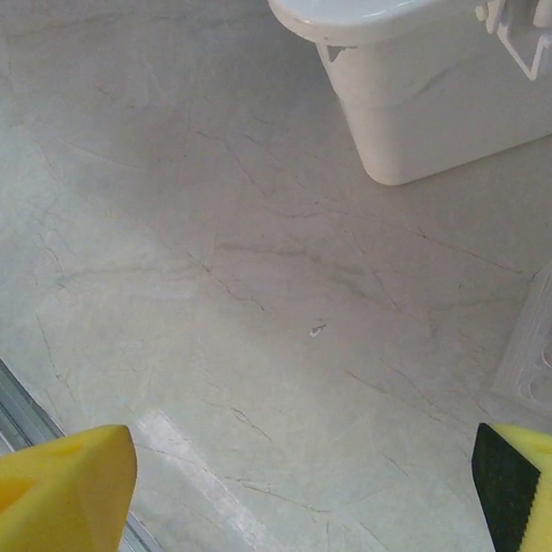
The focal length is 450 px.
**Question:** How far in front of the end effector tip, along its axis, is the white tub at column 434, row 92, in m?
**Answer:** Close to 0.148 m.

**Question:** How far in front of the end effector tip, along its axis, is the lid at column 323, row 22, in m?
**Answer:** Close to 0.091 m.

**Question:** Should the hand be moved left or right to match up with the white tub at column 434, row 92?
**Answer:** From what I can see, right.

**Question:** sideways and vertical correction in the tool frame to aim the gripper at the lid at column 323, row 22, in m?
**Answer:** Move 0.006 m right and 0.082 m up.

